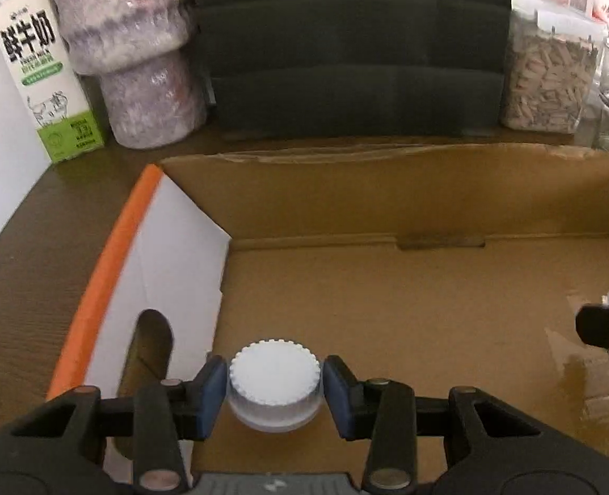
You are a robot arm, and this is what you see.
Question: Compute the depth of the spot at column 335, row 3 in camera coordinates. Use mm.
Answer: 264 millimeters

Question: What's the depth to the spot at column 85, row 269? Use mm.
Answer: 254 millimeters

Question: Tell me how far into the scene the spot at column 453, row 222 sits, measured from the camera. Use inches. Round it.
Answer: 8 inches

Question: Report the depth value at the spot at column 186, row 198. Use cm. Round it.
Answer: 22 centimeters

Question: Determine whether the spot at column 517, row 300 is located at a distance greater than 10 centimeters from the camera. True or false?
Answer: true

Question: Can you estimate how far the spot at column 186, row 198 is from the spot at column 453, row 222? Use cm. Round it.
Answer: 15 centimeters

